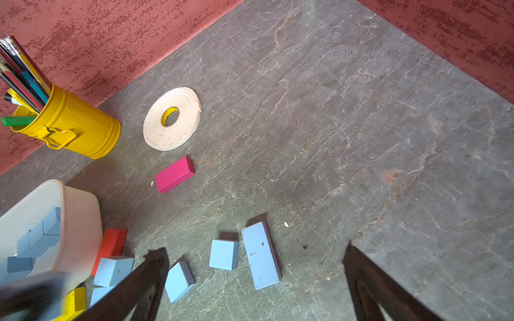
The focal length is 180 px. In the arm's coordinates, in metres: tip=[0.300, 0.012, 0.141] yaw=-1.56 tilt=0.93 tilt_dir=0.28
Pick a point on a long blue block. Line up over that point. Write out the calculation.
Long blue block: pixel (260, 256)
Spot straight below the gripper: (293, 251)
Error right in the picture ≈ -0.035 m
Error up in the picture ≈ -0.005 m
Picture right, in the arm's axes = (cos(yaw), sin(yaw)) = (cos(-1.56), sin(-1.56)) = (0.011, -1.000)
Picture up, in the arm's axes = (-sin(yaw), cos(yaw)) = (1.000, 0.011)
Move = error right × picture right + error up × picture up = -0.035 × (0.011, -1.000) + (-0.005) × (1.000, 0.011) = (-0.005, 0.035) m
Target = tip + move = (0.300, 0.012) + (-0.005, 0.035) = (0.295, 0.047) m
Distance to move = √((-0.005)² + 0.035²) = 0.035 m
Lined up to begin with (within 0.02 m)? 0.035 ≥ 0.02, so no
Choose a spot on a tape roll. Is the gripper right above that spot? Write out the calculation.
Tape roll: pixel (172, 135)
Spot straight below the gripper: (293, 251)
Error right in the picture ≈ -0.195 m
Error up in the picture ≈ 0.169 m
Picture right, in the arm's axes = (cos(yaw), sin(yaw)) = (cos(-1.56), sin(-1.56)) = (0.011, -1.000)
Picture up, in the arm's axes = (-sin(yaw), cos(yaw)) = (1.000, 0.011)
Move = error right × picture right + error up × picture up = -0.195 × (0.011, -1.000) + 0.169 × (1.000, 0.011) = (0.167, 0.197) m
Target = tip + move = (0.300, 0.012) + (0.167, 0.197) = (0.467, 0.209) m
Distance to move = √(0.167² + 0.197²) = 0.258 m
Lined up (within 0.02 m)? 0.258 ≥ 0.02, so no
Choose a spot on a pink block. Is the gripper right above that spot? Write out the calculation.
Pink block: pixel (174, 174)
Spot straight below the gripper: (293, 251)
Error right in the picture ≈ -0.171 m
Error up in the picture ≈ 0.099 m
Picture right, in the arm's axes = (cos(yaw), sin(yaw)) = (cos(-1.56), sin(-1.56)) = (0.011, -1.000)
Picture up, in the arm's axes = (-sin(yaw), cos(yaw)) = (1.000, 0.011)
Move = error right × picture right + error up × picture up = -0.171 × (0.011, -1.000) + 0.099 × (1.000, 0.011) = (0.097, 0.172) m
Target = tip + move = (0.300, 0.012) + (0.097, 0.172) = (0.397, 0.184) m
Distance to move = √(0.097² + 0.172²) = 0.197 m
Lined up (within 0.02 m)? 0.197 ≥ 0.02, so no
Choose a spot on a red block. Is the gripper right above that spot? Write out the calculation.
Red block: pixel (111, 246)
Spot straight below the gripper: (293, 251)
Error right in the picture ≈ -0.267 m
Error up in the picture ≈ 0.002 m
Picture right, in the arm's axes = (cos(yaw), sin(yaw)) = (cos(-1.56), sin(-1.56)) = (0.011, -1.000)
Picture up, in the arm's axes = (-sin(yaw), cos(yaw)) = (1.000, 0.011)
Move = error right × picture right + error up × picture up = -0.267 × (0.011, -1.000) + 0.002 × (1.000, 0.011) = (-0.001, 0.267) m
Target = tip + move = (0.300, 0.012) + (-0.001, 0.267) = (0.299, 0.279) m
Distance to move = √((-0.001)² + 0.267²) = 0.267 m
Lined up (within 0.02 m)? 0.267 ≥ 0.02, so no
